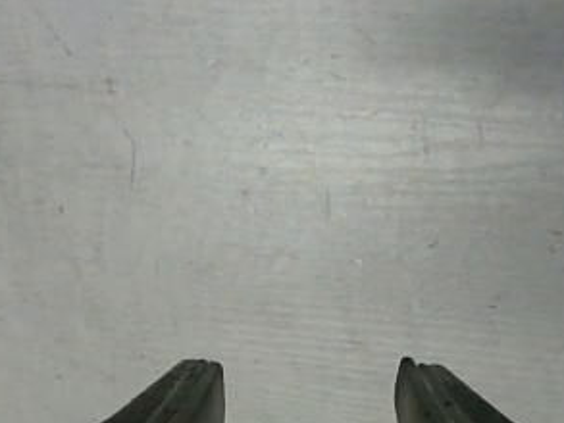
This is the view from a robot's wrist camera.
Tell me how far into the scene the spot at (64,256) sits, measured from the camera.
11.3 inches
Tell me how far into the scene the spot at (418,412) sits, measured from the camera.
5.0 inches
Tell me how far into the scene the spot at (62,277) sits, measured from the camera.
11.5 inches
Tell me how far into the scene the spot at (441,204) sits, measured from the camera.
9.2 inches
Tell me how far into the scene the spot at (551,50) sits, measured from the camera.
8.1 inches
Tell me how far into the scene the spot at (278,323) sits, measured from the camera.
10.7 inches
